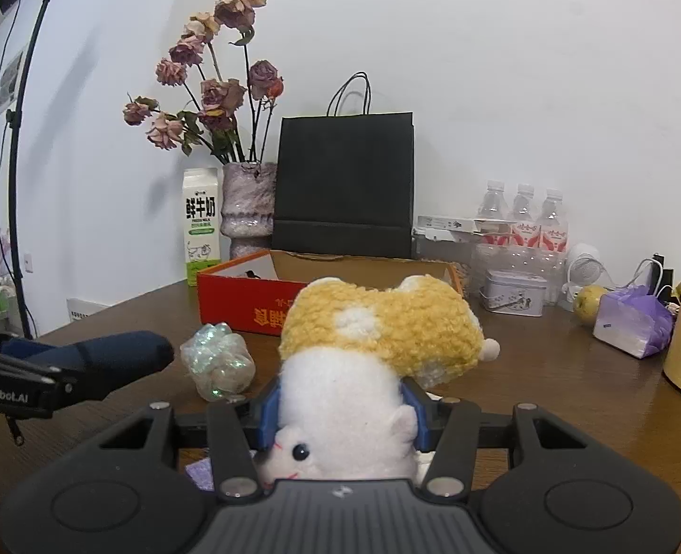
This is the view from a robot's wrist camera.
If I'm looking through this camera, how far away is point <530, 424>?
Measured from the camera, point <530, 424> is 73 mm away.

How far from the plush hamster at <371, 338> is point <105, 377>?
Point <105, 377> and the plush hamster at <371, 338> are 170 mm apart.

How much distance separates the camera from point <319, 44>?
Relative to the camera, point <319, 44> sits at a depth of 662 mm.

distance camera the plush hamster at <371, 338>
From the lens, the plush hamster at <371, 338> is about 135 mm away.

